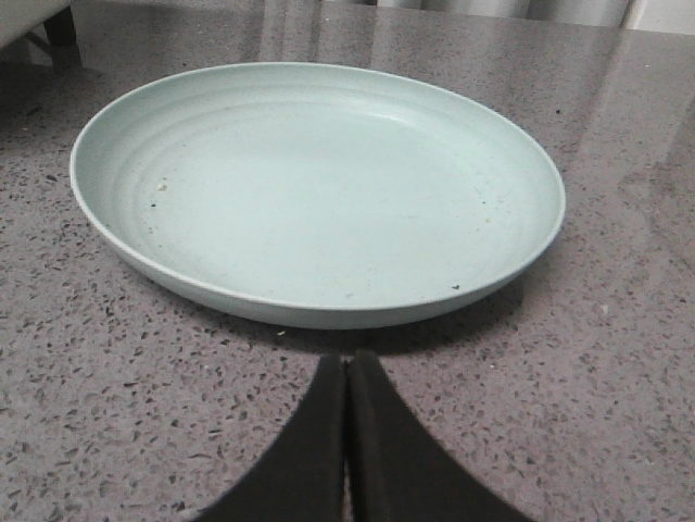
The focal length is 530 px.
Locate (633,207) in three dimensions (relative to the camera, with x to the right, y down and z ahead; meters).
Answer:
(0.143, -0.022, 0.273)

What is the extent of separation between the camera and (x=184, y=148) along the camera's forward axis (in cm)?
26.1

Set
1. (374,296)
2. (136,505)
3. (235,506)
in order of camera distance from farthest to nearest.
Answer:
(374,296)
(136,505)
(235,506)

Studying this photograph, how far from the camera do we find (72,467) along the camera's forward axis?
0.14 m

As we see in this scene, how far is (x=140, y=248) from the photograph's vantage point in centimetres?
19.9

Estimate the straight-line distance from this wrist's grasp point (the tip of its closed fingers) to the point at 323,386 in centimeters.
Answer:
2.3

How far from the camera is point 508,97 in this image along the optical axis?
0.38 metres

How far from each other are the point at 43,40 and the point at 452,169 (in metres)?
0.30

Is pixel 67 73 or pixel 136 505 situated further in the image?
pixel 67 73

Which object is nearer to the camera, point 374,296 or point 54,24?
point 374,296

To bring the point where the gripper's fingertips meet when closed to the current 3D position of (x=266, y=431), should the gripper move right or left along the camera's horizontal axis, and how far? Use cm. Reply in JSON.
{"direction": "left", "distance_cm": 2.5}

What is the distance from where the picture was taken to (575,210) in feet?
0.87

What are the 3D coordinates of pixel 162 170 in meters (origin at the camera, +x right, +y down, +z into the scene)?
(-0.087, -0.036, 0.245)

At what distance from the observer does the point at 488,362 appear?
0.18 m

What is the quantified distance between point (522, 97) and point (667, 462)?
0.28m

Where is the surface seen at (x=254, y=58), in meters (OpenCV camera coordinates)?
(-0.072, -0.142, 0.397)

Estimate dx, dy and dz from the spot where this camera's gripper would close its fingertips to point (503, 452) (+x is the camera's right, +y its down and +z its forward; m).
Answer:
(0.043, 0.026, 0.036)

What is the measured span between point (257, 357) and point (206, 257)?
2.06 inches

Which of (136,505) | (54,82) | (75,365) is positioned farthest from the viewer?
(54,82)

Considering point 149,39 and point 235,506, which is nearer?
point 235,506

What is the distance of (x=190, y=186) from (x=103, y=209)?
0.05 m

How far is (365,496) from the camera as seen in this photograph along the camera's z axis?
0.07 metres

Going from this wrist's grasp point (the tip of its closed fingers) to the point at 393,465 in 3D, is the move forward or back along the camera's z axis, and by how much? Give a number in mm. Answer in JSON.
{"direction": "back", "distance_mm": 45}

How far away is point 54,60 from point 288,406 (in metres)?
0.31

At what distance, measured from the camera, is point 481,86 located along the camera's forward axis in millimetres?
392

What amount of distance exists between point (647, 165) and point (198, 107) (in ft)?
0.84

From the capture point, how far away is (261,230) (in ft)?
0.73
